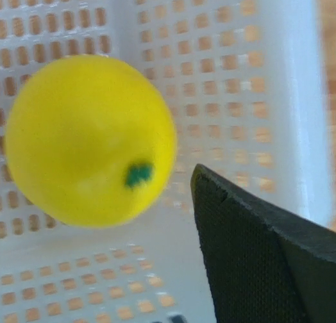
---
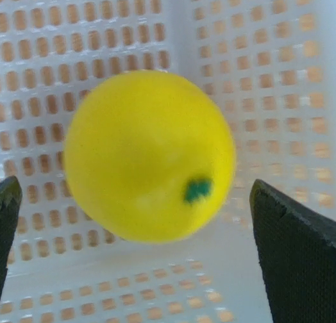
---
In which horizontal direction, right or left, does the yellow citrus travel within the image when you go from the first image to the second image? Right
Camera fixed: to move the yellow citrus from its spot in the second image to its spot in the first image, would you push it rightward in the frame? No
